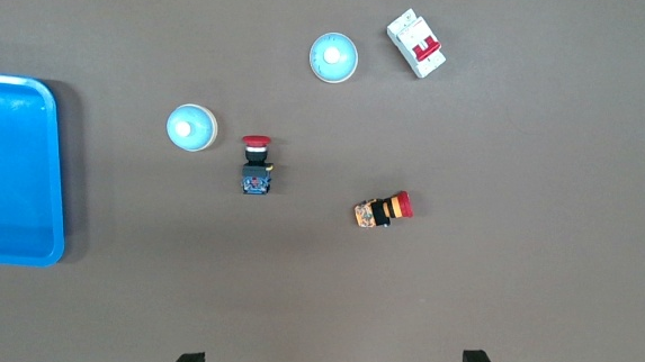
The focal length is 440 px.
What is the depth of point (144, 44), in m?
0.582
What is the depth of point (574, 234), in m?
0.638
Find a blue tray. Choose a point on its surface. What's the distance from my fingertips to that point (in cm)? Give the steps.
Where the fingertips would meet: at (334, 359), depth ≈ 16.4 cm
Blue tray: at (30, 192), depth ≈ 62.2 cm
Forward = object depth - fingertip depth = 62.2 - 16.4 = 45.8 cm
Right of the fingertips ≈ -46.8 cm
Down from the fingertips ≈ -7.1 cm
Total distance = √(forward² + right² + down²) = √(45.8² + (-46.8)² + (-7.1)²) = 65.9 cm
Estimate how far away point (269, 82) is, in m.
0.593
